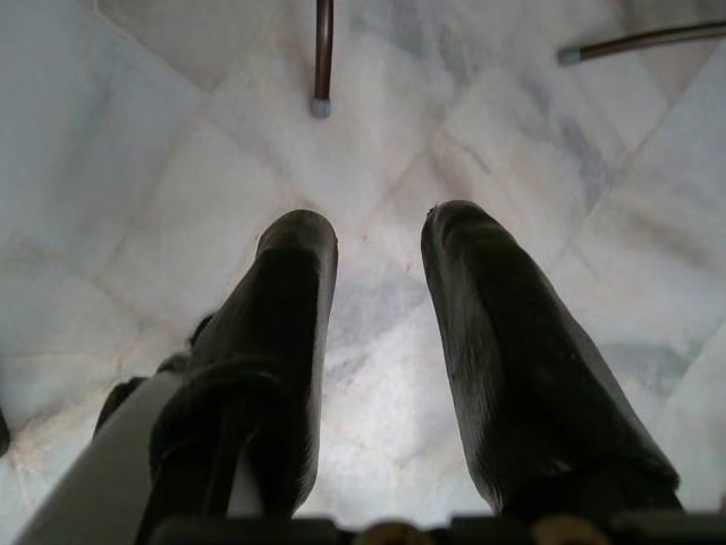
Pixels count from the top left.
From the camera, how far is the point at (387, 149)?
66.0 cm.
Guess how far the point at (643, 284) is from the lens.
77.9 cm.
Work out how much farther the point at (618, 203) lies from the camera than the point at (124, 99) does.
16.2 cm.
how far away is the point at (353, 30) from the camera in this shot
64.9 cm.
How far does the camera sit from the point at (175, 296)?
60.5 cm.
